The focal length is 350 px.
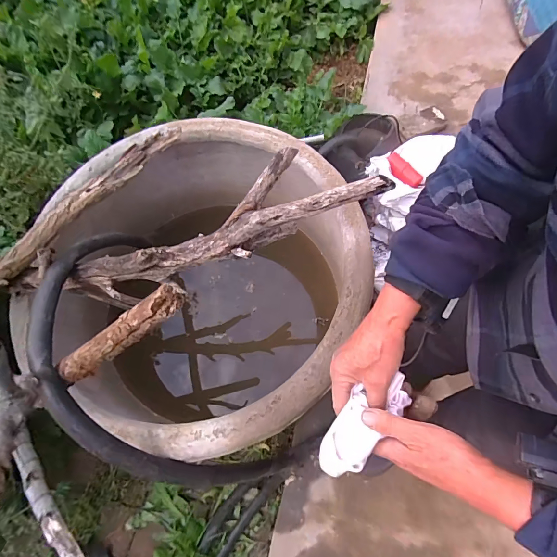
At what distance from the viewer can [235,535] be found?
1.18m

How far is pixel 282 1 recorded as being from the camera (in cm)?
173.9

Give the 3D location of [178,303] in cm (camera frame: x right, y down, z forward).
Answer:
(-12.8, 3.2, 45.3)

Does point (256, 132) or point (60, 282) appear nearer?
point (60, 282)

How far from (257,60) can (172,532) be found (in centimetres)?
196.9

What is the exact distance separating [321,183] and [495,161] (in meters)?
0.54

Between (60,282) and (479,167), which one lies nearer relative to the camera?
(479,167)

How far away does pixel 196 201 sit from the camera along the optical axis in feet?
4.02

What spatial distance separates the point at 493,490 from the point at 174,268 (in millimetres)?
548

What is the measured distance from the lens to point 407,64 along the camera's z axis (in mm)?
1771

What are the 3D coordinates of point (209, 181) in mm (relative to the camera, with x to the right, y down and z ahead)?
(-225, -317, 1147)

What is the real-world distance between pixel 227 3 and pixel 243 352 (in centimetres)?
162.7

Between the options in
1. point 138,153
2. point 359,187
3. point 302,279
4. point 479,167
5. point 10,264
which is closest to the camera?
point 479,167

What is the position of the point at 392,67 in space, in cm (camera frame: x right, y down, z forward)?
(57.7, -106.7, 177.9)

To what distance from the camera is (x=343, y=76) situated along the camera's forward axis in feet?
6.25

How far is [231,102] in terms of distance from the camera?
4.271ft

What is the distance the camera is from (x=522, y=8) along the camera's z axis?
1767 mm

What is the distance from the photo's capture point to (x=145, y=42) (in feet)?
5.13

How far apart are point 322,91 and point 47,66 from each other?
1.16m

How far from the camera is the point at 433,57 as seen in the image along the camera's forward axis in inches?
70.14

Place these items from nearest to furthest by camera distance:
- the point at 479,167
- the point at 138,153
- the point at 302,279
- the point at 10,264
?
1. the point at 479,167
2. the point at 138,153
3. the point at 10,264
4. the point at 302,279

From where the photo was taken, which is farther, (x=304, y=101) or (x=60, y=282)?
(x=304, y=101)

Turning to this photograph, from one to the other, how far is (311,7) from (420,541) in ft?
7.58
